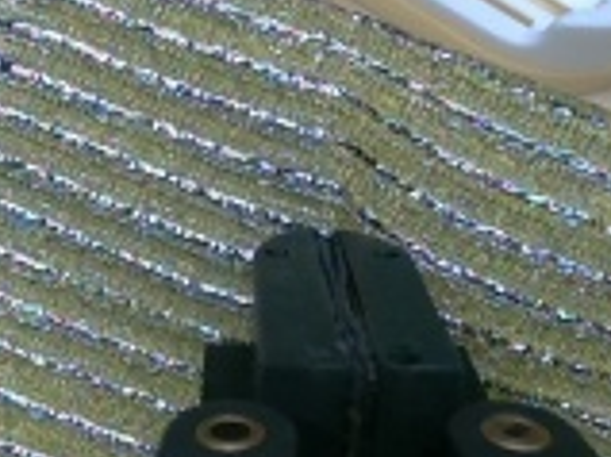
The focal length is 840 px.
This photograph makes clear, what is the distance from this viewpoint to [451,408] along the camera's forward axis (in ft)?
0.26

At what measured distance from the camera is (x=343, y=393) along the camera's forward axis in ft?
0.26

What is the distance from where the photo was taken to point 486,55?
0.21 metres

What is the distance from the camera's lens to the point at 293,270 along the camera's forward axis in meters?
0.10

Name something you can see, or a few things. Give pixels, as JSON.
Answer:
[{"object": "sponge", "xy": [209, 174]}]

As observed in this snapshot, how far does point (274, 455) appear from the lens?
0.07 metres

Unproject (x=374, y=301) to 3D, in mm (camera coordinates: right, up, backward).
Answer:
(7, -8, -91)

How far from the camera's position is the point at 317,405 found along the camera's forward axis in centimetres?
7.9

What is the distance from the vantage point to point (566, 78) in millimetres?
207

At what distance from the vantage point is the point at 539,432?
7.4cm
